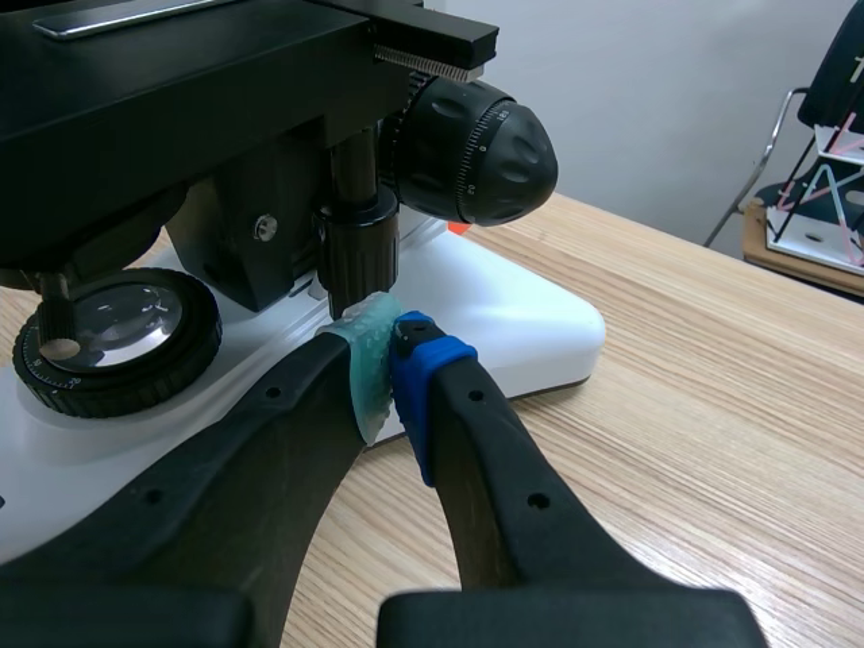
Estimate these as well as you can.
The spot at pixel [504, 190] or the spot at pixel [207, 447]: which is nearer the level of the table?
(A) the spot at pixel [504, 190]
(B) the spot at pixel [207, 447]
(A) the spot at pixel [504, 190]
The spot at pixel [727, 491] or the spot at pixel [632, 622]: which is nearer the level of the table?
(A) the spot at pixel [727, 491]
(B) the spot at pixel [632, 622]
(A) the spot at pixel [727, 491]
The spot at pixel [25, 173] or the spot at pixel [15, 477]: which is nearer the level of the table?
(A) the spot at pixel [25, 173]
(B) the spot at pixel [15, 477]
(B) the spot at pixel [15, 477]
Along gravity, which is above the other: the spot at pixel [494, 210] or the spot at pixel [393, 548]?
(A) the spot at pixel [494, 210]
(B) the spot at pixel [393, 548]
(A) the spot at pixel [494, 210]
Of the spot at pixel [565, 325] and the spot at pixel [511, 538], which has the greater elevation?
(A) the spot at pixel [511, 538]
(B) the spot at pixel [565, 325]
(A) the spot at pixel [511, 538]
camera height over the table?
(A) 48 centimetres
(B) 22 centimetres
(B) 22 centimetres
